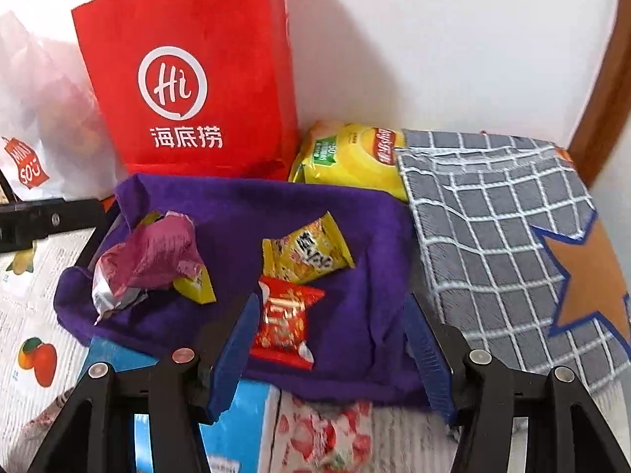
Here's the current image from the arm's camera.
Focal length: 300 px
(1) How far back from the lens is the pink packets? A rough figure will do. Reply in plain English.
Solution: Roughly 0.21 m from the viewpoint.
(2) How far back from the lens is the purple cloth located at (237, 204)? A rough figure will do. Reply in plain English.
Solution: Roughly 0.34 m from the viewpoint.
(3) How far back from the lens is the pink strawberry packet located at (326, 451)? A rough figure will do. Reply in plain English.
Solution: Roughly 0.16 m from the viewpoint.
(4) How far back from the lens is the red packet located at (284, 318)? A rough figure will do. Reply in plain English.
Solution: Roughly 0.23 m from the viewpoint.
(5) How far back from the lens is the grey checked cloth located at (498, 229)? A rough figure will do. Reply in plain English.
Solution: Roughly 0.30 m from the viewpoint.
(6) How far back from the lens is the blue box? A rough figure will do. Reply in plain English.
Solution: Roughly 0.14 m from the viewpoint.
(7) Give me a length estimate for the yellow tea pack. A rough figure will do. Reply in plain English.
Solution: About 0.08 m.
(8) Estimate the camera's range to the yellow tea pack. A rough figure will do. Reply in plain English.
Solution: It's about 0.25 m away.
